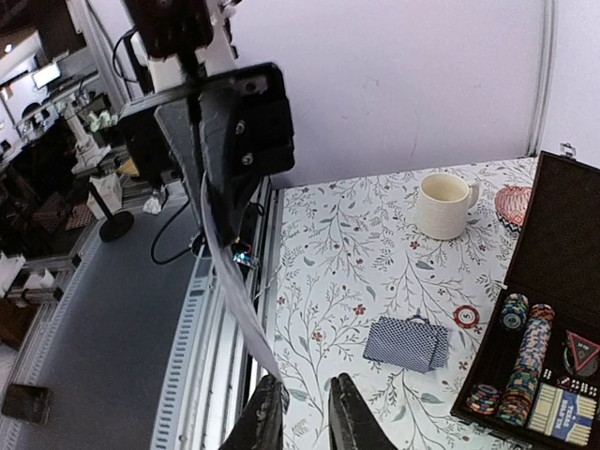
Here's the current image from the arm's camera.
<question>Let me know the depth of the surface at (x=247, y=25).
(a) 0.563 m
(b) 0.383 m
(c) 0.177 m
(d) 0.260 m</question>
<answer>(a)</answer>
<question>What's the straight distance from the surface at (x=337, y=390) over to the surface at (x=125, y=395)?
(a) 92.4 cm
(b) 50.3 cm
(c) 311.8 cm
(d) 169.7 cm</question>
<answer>(b)</answer>
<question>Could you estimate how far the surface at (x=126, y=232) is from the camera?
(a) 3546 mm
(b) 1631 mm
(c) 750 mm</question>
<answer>(c)</answer>
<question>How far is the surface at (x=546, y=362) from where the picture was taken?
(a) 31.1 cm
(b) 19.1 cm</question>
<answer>(a)</answer>
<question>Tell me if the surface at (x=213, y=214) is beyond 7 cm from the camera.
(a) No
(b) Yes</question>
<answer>(b)</answer>
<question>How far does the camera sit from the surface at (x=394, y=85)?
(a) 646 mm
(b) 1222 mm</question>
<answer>(a)</answer>
